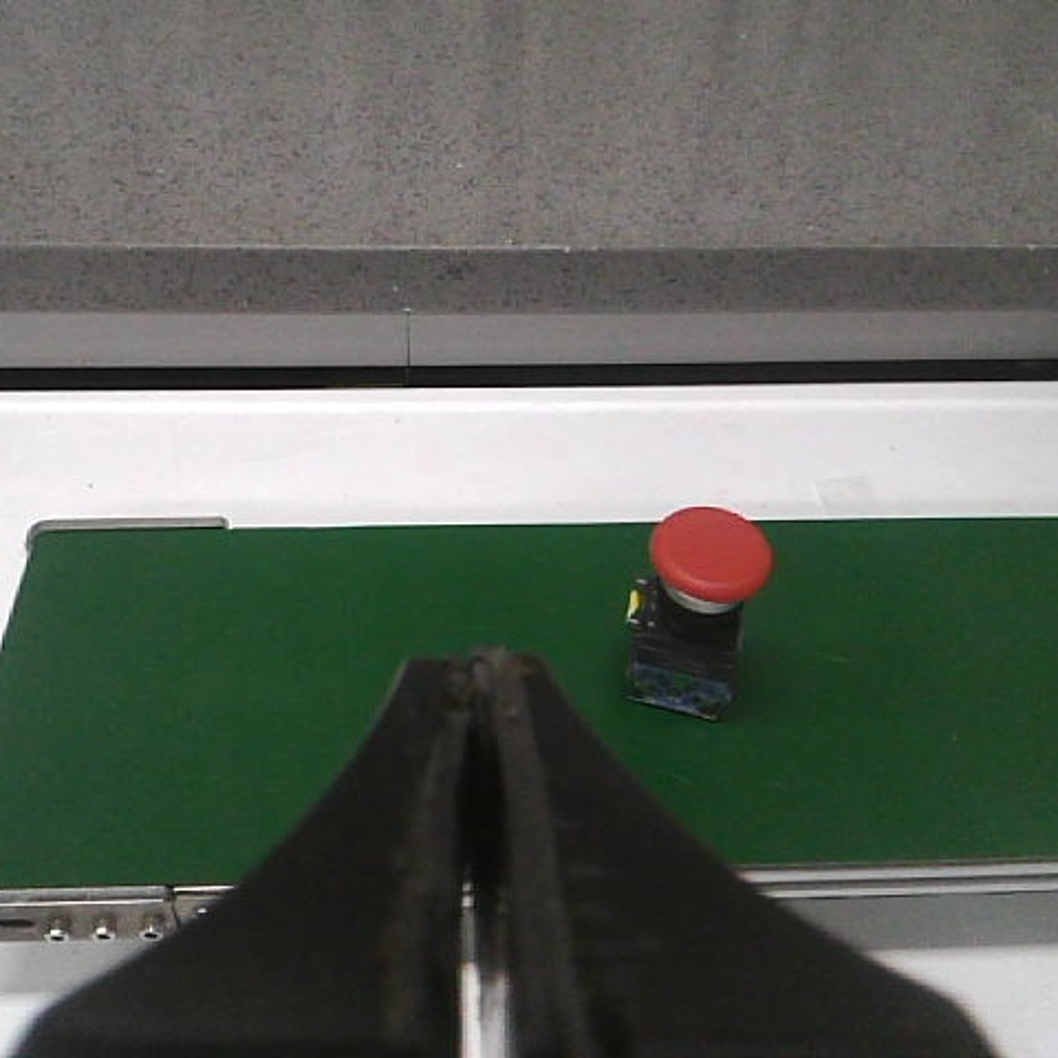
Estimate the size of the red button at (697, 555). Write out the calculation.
Physical span ≈ 4.0 cm
Edge pixels: (651, 555), (772, 555)
Span in pixels = 772 − 651 = 121 px
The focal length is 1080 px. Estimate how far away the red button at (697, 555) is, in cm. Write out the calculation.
Depth = focal length × physical span / span in pixels = 1080 × 4.0 / 121 = 35.7 cm
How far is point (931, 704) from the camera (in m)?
0.39
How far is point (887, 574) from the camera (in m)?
0.44
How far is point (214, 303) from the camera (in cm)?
55.7
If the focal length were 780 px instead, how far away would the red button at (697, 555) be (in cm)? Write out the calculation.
Depth = focal length × physical span / span in pixels = 780 × 4.0 / 121 = 25.8 cm
